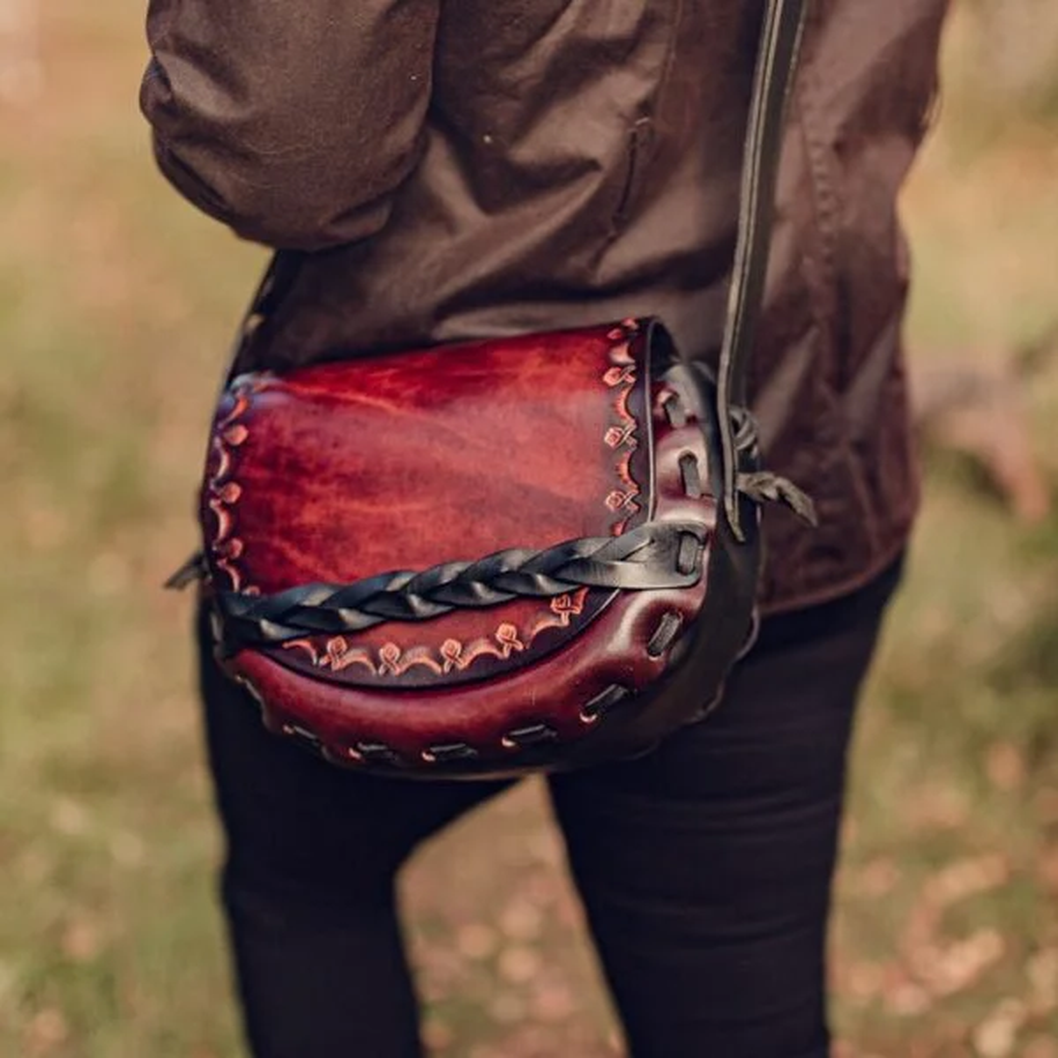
Give me the width of the bag body at (466, 506), please. (in metres)
0.28 m.
Work out how long the braided leather strap at (471, 586) is. (in metres)
0.24 m.
Width across the braided leather strap at (471, 586), please. (in metres)
0.02 m.
To pick up the bag flap, how wide is it across? (in metres)
0.23 m.
